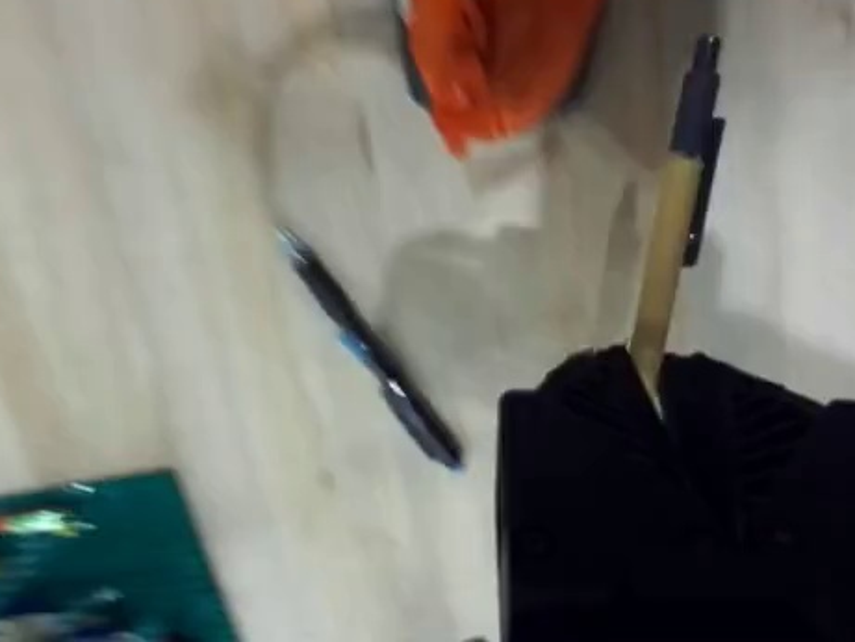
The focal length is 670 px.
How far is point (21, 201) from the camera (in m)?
0.334
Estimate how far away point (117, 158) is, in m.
0.323
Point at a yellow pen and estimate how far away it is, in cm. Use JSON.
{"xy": [664, 269], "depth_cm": 18.8}
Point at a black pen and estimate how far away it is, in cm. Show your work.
Position in the image: (368, 351)
Edges: (276, 229), (459, 470)
Apparent size = √((459 - 276)² + (470 - 229)²) = 303 px
True size ≈ 15.0 cm
Depth = focal length · true size / apparent size = 670 · 15.0 / 303 = 33.2 cm
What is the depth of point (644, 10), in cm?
28.5
